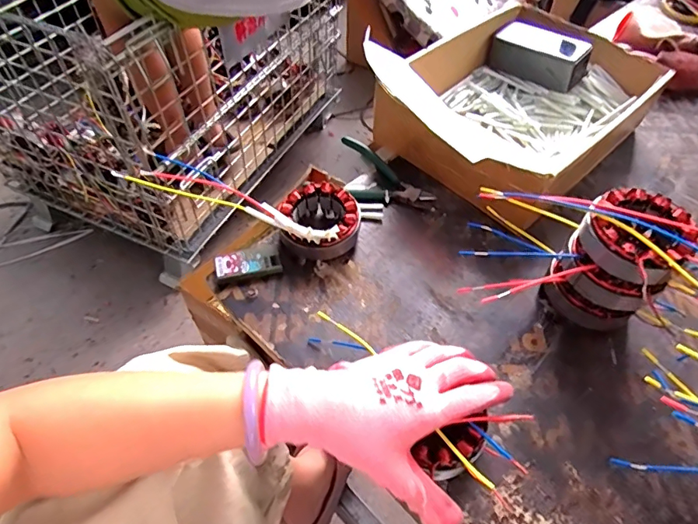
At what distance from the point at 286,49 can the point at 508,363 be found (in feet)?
3.171

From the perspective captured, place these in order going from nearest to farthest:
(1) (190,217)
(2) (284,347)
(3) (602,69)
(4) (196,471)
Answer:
(4) (196,471) < (2) (284,347) < (3) (602,69) < (1) (190,217)

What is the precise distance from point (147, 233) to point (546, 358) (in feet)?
2.993

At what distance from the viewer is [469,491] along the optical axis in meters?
0.369

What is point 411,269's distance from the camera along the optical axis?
500 mm

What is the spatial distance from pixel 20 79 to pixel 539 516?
4.457 ft

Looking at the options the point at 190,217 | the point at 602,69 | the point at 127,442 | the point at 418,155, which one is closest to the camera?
the point at 127,442

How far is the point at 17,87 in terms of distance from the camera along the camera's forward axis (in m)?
1.108

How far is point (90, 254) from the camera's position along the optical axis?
4.009ft

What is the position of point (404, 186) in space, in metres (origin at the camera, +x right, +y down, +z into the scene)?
(0.066, -0.090, 0.558)

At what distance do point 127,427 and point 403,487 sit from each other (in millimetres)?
190

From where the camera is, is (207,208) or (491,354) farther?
(207,208)

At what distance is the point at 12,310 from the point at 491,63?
3.817ft

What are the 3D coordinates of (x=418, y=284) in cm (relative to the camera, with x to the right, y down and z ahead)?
(7.2, 2.3, 48.8)

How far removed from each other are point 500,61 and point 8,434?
0.714 metres

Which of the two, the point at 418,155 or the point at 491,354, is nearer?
the point at 491,354

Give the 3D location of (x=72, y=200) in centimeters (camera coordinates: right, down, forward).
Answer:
(-66.9, -15.0, 112.9)

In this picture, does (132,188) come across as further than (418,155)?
Yes

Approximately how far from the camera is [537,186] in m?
0.479

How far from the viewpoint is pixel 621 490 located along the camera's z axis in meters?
0.378

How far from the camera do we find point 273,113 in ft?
4.038

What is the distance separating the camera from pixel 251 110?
1138 millimetres

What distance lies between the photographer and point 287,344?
0.444m
